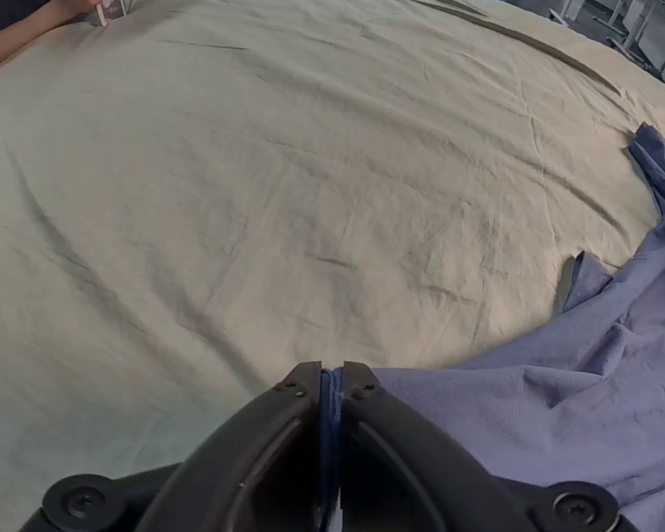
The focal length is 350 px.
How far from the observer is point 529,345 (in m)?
0.180

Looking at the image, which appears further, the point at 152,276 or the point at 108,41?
the point at 108,41

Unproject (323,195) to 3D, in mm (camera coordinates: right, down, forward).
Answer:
(-6, -47, 226)

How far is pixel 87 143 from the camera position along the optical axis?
9.12 inches

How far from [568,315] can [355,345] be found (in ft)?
0.466

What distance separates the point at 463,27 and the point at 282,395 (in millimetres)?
556

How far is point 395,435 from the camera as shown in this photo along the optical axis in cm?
7.3

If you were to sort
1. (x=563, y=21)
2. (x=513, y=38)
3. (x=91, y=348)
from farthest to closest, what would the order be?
(x=563, y=21), (x=513, y=38), (x=91, y=348)

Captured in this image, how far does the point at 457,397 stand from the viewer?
16.3 centimetres

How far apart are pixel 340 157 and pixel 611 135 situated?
36.5 cm

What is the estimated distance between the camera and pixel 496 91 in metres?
0.324

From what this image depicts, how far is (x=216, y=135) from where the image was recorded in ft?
0.807

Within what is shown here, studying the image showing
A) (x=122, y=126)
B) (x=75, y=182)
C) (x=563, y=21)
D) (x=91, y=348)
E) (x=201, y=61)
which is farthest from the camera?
(x=563, y=21)

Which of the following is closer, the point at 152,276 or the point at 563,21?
the point at 152,276

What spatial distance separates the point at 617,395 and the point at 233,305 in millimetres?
249

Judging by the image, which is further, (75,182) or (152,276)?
(75,182)

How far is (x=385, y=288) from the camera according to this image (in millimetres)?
197

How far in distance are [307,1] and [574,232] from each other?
1.532ft

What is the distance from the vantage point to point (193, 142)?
0.789 feet

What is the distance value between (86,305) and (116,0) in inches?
22.34

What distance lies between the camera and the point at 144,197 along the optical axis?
8.31 inches

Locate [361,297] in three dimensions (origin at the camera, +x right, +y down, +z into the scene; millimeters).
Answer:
(16, 18, 193)

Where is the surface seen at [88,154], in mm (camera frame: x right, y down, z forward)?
(-199, -83, 226)
